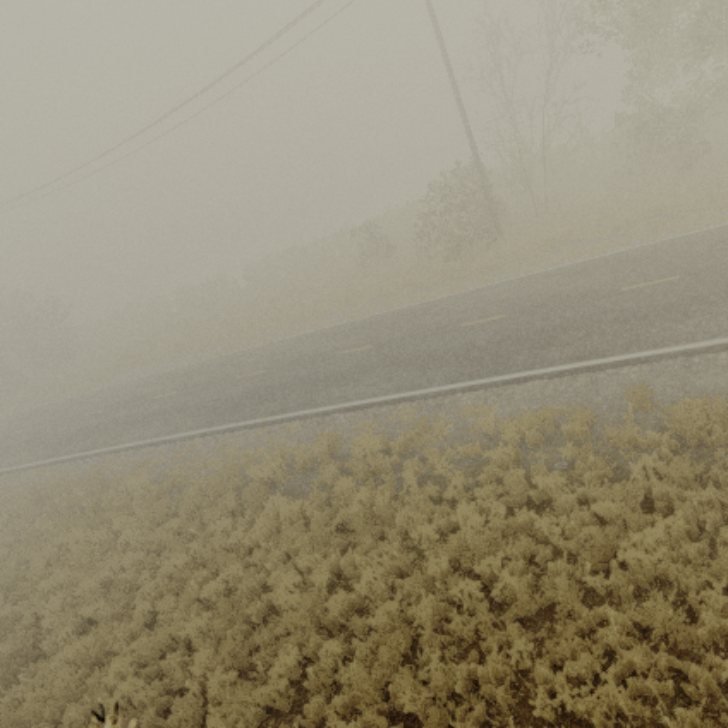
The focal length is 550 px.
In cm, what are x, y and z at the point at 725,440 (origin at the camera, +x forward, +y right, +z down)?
(866, 616, 130)

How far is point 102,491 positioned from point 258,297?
20695mm

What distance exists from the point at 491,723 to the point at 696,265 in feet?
42.2

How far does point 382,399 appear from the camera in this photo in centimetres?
1569

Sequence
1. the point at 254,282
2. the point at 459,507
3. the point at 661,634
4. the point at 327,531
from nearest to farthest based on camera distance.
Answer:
the point at 661,634, the point at 459,507, the point at 327,531, the point at 254,282

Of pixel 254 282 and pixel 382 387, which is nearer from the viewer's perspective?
pixel 382 387

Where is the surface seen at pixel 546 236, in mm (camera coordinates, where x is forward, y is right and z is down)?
(22028, 7533, -5192)

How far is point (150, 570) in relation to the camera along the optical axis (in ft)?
44.3

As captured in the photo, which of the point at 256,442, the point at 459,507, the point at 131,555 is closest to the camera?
the point at 459,507

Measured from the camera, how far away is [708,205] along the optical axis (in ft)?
60.8

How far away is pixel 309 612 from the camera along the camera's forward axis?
933 centimetres

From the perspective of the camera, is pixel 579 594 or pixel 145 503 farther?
pixel 145 503

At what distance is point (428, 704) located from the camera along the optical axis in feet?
23.5

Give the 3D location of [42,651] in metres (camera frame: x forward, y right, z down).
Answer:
(12.48, -6.90, 6.27)

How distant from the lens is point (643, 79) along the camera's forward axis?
23139mm

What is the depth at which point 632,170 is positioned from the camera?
26.3 meters

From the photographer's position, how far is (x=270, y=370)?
21978 mm

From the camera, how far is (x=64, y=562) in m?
15.3

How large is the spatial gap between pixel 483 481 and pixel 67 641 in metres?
9.37

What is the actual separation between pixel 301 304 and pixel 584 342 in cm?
1862

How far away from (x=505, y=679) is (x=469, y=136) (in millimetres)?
22182

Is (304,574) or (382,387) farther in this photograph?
(382,387)

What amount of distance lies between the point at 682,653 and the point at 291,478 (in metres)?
9.91
